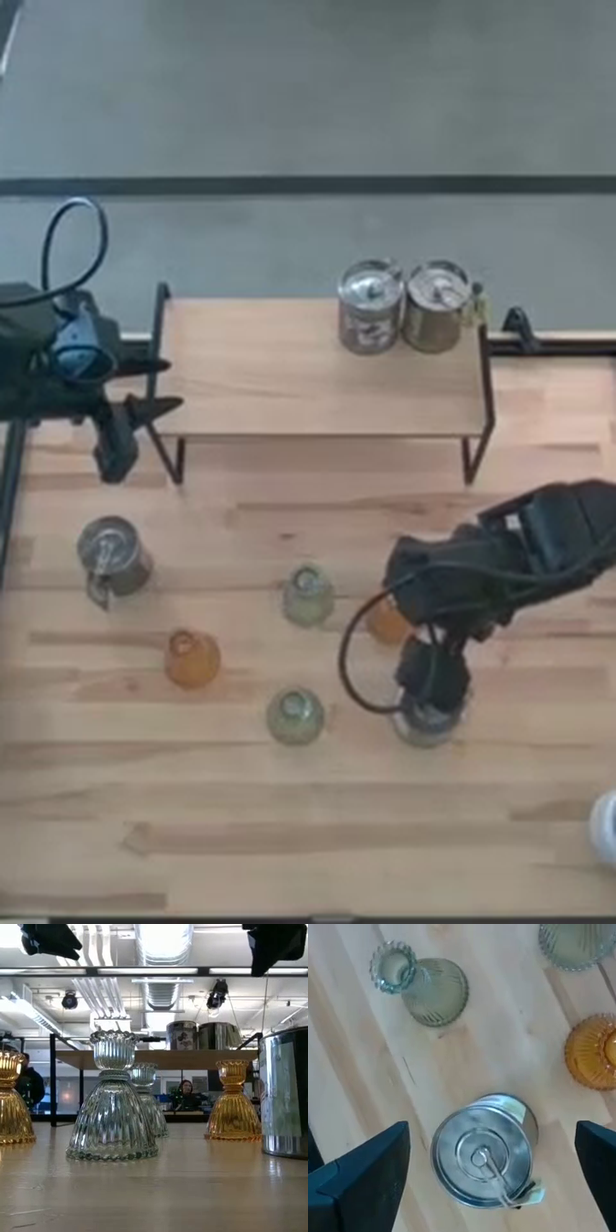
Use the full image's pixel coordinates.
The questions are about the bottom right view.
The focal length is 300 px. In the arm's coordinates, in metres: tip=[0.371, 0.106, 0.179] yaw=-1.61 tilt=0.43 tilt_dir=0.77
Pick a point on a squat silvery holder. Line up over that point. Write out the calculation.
Squat silvery holder: at (482, 1162)
Spot straight below the gripper: (544, 1095)
Error right in the picture: about -0.032 m
Error up in the picture: about -0.040 m
Picture right, in the arm's axes = (cos(yaw), sin(yaw)) = (cos(-1.61), sin(-1.61)) = (-0.039, -0.999)
Picture up, in the arm's axes = (-sin(yaw), cos(yaw)) = (0.999, -0.039)
Move = error right * picture right + error up * picture up = -0.032 * (-0.039, -0.999) + (-0.040) * (0.999, -0.039) = (-0.039, 0.034) m
Target = tip + move = (0.371, 0.106) + (-0.039, 0.034) = (0.332, 0.140) m
Length of the move = sqrt((-0.039)^2 + 0.034^2) = 0.052 m
Lined up before moving (within 0.02 m)? 0.052 >= 0.02, so no
